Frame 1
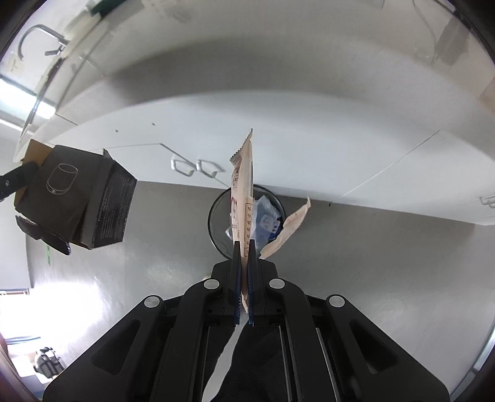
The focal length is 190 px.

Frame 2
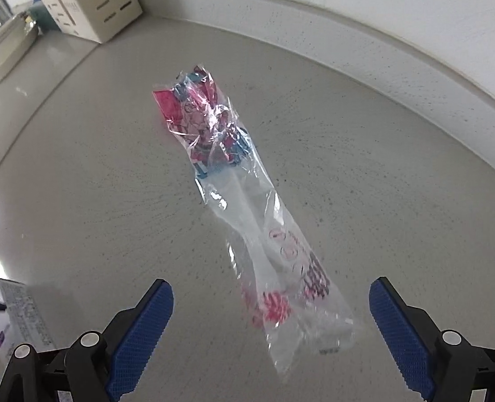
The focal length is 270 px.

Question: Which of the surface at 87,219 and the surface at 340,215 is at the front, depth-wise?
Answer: surface at 340,215

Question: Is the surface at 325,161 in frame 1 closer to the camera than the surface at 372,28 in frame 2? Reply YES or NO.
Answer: NO

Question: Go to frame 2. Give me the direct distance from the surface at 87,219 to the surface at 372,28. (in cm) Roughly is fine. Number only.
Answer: 26

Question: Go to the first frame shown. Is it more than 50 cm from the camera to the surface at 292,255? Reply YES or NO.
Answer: YES

